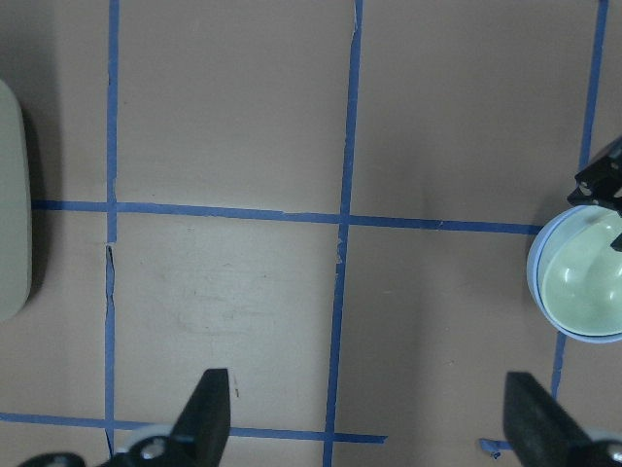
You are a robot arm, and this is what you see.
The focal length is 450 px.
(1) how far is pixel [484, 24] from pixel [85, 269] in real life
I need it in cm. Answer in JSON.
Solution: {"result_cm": 47.7}
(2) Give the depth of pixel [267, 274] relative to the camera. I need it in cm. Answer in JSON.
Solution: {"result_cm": 47.4}
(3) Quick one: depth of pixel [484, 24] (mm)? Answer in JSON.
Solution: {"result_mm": 443}
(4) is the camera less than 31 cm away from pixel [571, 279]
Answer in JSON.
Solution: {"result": false}
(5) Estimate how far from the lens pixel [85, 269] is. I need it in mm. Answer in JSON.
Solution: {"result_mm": 476}
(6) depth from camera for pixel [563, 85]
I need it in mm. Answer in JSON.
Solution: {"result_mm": 449}
